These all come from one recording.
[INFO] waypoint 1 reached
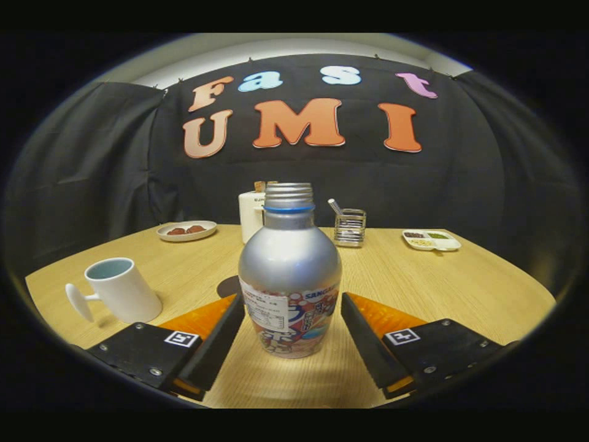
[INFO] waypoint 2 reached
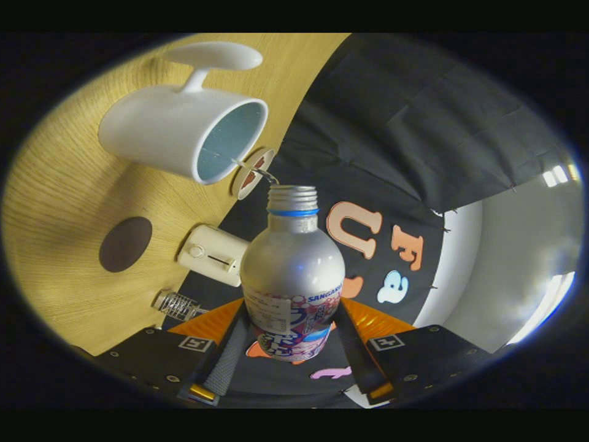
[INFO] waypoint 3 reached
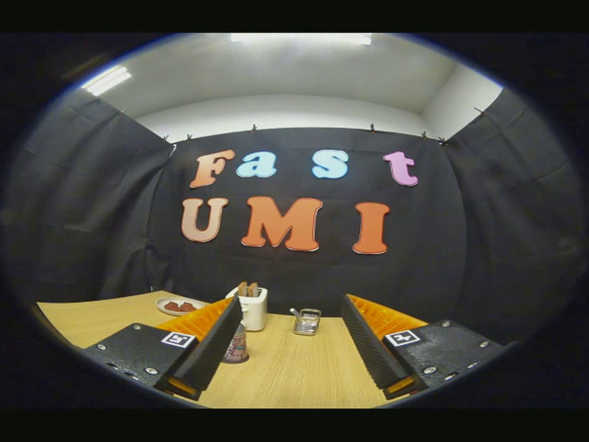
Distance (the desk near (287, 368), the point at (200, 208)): 39 in.
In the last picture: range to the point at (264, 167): 41 in.
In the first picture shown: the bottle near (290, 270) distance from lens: 4 in.
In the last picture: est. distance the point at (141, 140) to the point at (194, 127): 24 in.
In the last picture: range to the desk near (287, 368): 16 in.
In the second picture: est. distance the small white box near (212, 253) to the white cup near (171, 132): 16 in.
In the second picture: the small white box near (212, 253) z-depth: 17 in.
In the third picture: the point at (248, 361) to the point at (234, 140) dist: 50 in.
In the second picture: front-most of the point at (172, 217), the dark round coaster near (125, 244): The dark round coaster near (125, 244).
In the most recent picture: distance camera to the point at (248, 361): 17 in.
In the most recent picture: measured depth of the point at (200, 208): 41 in.
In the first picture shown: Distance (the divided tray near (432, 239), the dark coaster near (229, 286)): 22 in.
